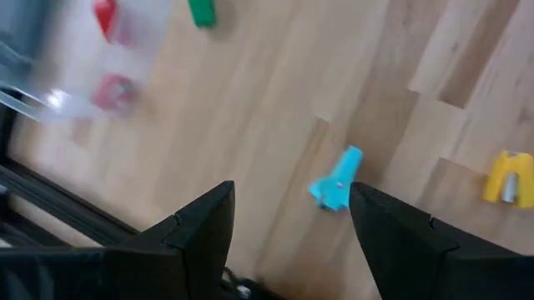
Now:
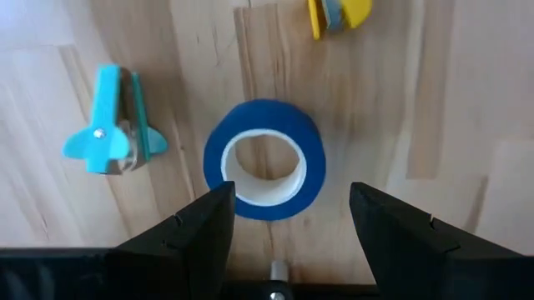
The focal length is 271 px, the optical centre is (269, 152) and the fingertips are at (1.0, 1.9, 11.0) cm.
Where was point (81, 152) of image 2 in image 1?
[324, 191]
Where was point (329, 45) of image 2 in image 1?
[489, 206]
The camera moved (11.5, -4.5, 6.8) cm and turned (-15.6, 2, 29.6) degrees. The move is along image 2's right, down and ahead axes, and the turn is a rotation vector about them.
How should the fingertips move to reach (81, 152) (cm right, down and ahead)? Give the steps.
Match in image 1: (324, 191)
Lens distortion: small
Without the rotation = (324, 191) rotated by (15.6, -2, -29.6) degrees = (308, 90)
Parallax in x = 308 - 81 = 227 px
Pixels from centre = 308 - 269 = 39 px
Depth = (focal length × move right - pixels from centre × move ahead) / parallax = (271 × 11.5 - 39 × 6.8) / 227 = (3116.5 - 265.2) / 227 = 2851.3 / 227 = 12.6 cm
Right of the camera = (x - centre x) × depth / focal length = (81 - 269) × 12.6 / 271 = -8.7 cm
Down from the camera = (y - centre y) × depth / focal length = (152 - 152) × 12.6 / 271 = 0.0 cm
From the fingertips = (right, down, depth) - fingertips = (-8.7, 0.0, 12.6) - (1.0, 1.9, 11.0) = (-9.7, -1.9, 1.6) cm
Between the fingers? no
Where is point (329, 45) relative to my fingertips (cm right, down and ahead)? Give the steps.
Match in image 1: (489, 206)
Lens distortion: small
Without the rotation = (489, 206) rotated by (15.6, -2, -29.6) degrees = (461, 20)
Parallax in x = 461 - 329 = 132 px
Pixels from centre = 461 - 269 = 192 px
Depth = (focal length × move right - pixels from centre × move ahead) / parallax = (271 × 11.5 - 192 × 6.8) / 132 = (3116.5 - 1305.6) / 132 = 1810.9 / 132 = 13.7 cm
Right of the camera = (x - centre x) × depth / focal length = (329 - 269) × 13.7 / 271 = 3.0 cm
Down from the camera = (y - centre y) × depth / focal length = (45 - 152) × 13.7 / 271 = -5.4 cm
From the fingertips = (right, down, depth) - fingertips = (3.0, -5.4, 13.7) - (1.0, 1.9, 11.0) = (2.0, -7.3, 2.7) cm
Between the fingers? no
